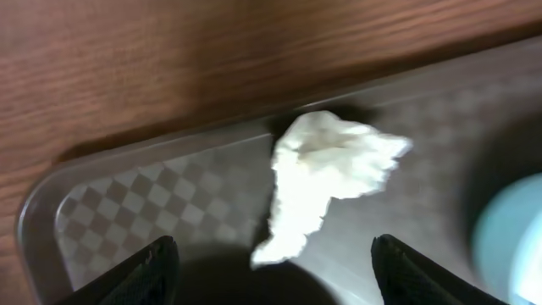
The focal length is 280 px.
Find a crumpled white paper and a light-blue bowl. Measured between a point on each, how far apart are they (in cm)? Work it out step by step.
Crumpled white paper: pixel (326, 173), depth ≈ 14.3 cm
Light-blue bowl: pixel (512, 241), depth ≈ 14.8 cm
Gap across the image ≈ 10.9 cm
Depth gap = 14.8 - 14.3 = 0.5 cm
Total distance = sqrt(gap across the image^2 + depth gap^2) = sqrt(10.9^2 + 0.5^2) = 10.9 cm
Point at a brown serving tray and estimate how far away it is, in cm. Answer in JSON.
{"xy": [127, 221], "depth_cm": 17.9}
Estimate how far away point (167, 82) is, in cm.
17.3
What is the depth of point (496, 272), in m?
0.153
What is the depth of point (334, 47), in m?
0.170
